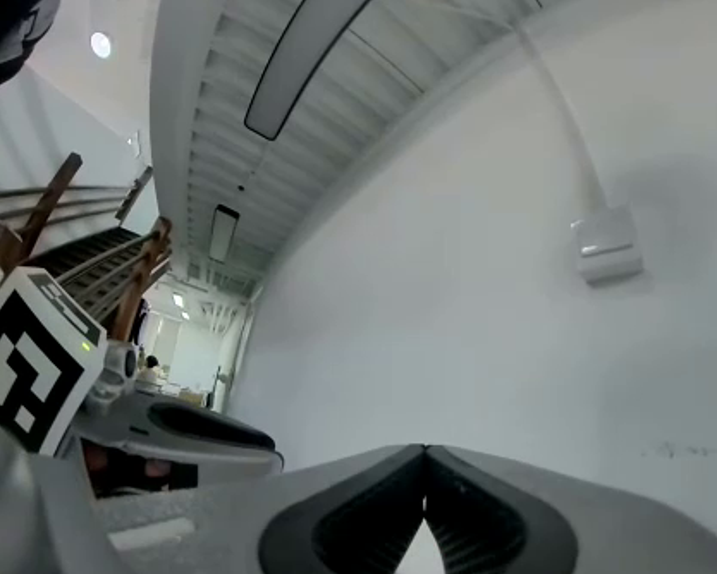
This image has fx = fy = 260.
Calculate the distance from pixel (599, 461) to pixel (305, 311). [metres] Just the number. -> 1.3
How far is pixel (246, 399) from me, looking through this camera? [metres] Just the number. -> 2.1
Is pixel (305, 311) less than 3 m out from the lens? Answer yes or no. -> Yes
Distance of pixel (208, 293) from the lens? [metres] Just the number. -> 4.3
Between pixel (205, 461) and pixel (611, 459), how far is it? [metres] Just the number. -> 0.4
Quick one: depth of pixel (272, 310)? [metres] Just the number. -> 2.1
Distance of pixel (208, 293) relative to pixel (246, 399)? [metres] Just the number. -> 2.9
